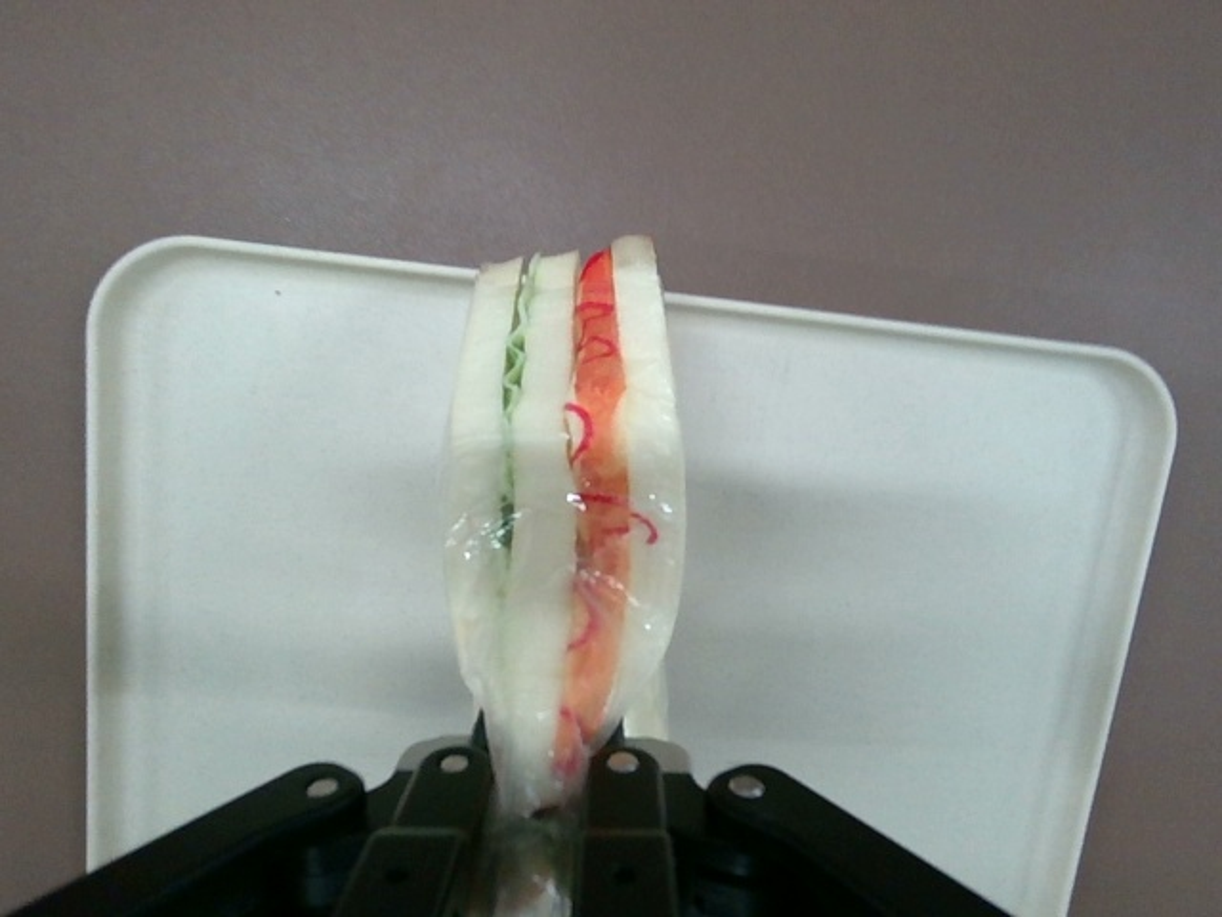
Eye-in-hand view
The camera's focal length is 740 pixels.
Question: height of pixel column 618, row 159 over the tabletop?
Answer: around 0.0 inches

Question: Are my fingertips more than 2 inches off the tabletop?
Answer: yes

